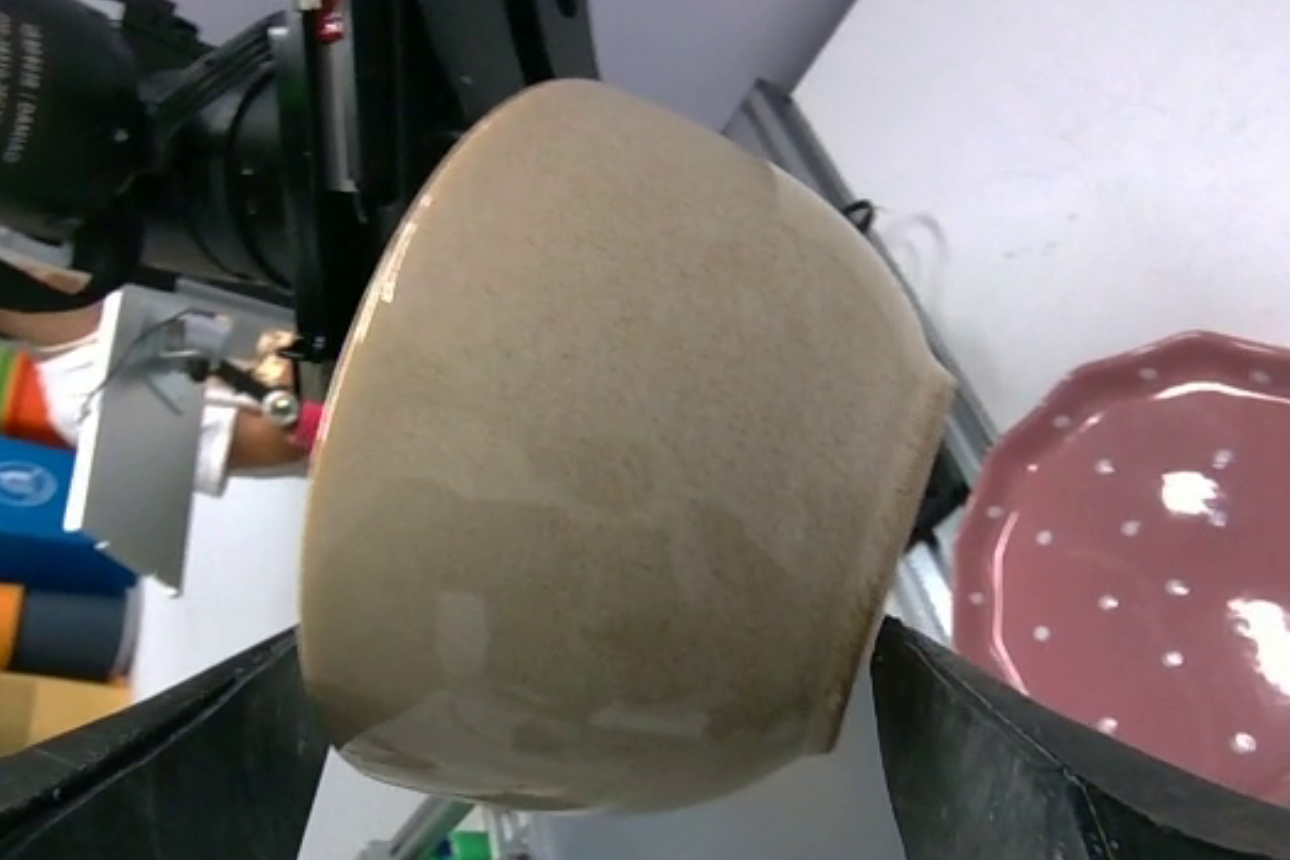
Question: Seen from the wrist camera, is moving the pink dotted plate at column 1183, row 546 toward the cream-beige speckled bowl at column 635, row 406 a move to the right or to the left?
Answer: Left

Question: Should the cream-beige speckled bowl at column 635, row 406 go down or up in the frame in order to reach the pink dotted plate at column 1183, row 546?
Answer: Down

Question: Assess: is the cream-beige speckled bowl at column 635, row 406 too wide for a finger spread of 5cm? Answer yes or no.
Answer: Yes

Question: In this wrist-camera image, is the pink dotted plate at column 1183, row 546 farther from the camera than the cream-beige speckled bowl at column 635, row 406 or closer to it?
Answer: Farther

